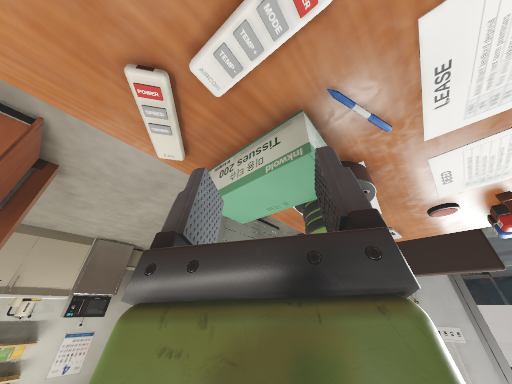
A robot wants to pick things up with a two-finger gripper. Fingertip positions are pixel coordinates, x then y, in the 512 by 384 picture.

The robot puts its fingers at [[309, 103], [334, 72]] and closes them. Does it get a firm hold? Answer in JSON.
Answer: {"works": false, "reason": "slips"}

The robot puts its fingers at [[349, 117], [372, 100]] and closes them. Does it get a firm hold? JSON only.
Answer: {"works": true}

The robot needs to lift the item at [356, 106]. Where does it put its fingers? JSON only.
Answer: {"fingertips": [[351, 119], [371, 101]]}

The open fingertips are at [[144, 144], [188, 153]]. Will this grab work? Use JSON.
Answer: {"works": false, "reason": "off_balance"}

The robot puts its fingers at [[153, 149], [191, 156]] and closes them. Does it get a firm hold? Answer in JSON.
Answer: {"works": false, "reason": "off_balance"}

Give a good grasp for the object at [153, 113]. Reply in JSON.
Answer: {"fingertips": [[139, 116], [186, 123]]}

